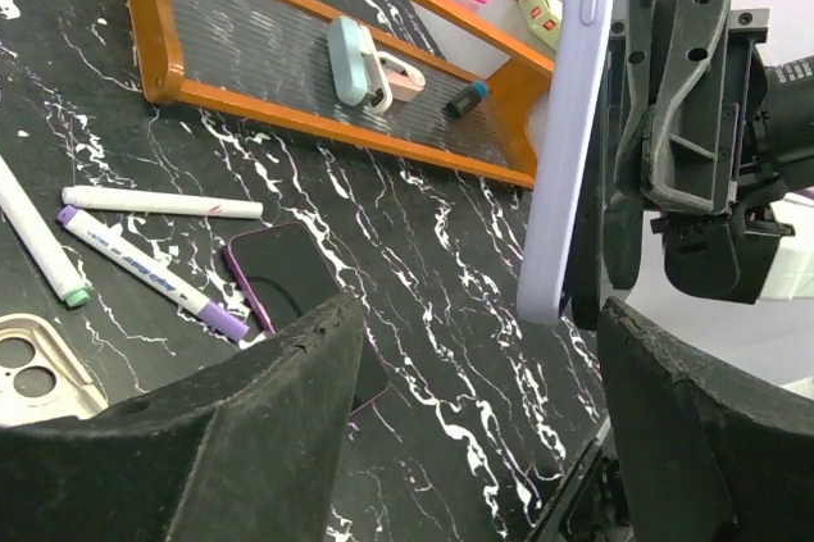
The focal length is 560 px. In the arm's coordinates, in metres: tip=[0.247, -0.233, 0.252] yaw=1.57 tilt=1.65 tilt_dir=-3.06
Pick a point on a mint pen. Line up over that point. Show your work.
Mint pen: pixel (33, 231)
Where the gripper would land: (127, 522)
Offset right in the image ≈ -0.107 m
Offset up in the image ≈ 0.117 m
Image right, in the arm's axes = (cos(yaw), sin(yaw)) = (cos(1.57), sin(1.57)) = (0.001, 1.000)
Image up, in the arm's axes = (-sin(yaw), cos(yaw)) = (-1.000, 0.001)
Move = offset right · image right + offset up · image up = -0.107 · (0.001, 1.000) + 0.117 · (-1.000, 0.001) = (-0.117, -0.107) m
Target = tip + move = (0.247, -0.233) + (-0.117, -0.107) = (0.130, -0.340) m
Distance to move = √((-0.117)² + (-0.107)²) = 0.159 m
Lined up before the move (within 0.02 m)? 0.159 ≥ 0.02, so no
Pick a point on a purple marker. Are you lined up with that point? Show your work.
Purple marker: pixel (78, 222)
Where the gripper would land: (127, 522)
Offset right in the image ≈ -0.093 m
Offset up in the image ≈ 0.133 m
Image right, in the arm's axes = (cos(yaw), sin(yaw)) = (cos(1.57), sin(1.57)) = (0.001, 1.000)
Image up, in the arm's axes = (-sin(yaw), cos(yaw)) = (-1.000, 0.001)
Move = offset right · image right + offset up · image up = -0.093 · (0.001, 1.000) + 0.133 · (-1.000, 0.001) = (-0.133, -0.093) m
Target = tip + move = (0.247, -0.233) + (-0.133, -0.093) = (0.114, -0.326) m
Distance to move = √((-0.133)² + (-0.093)²) = 0.162 m
Lined up (within 0.02 m)? 0.162 ≥ 0.02, so no
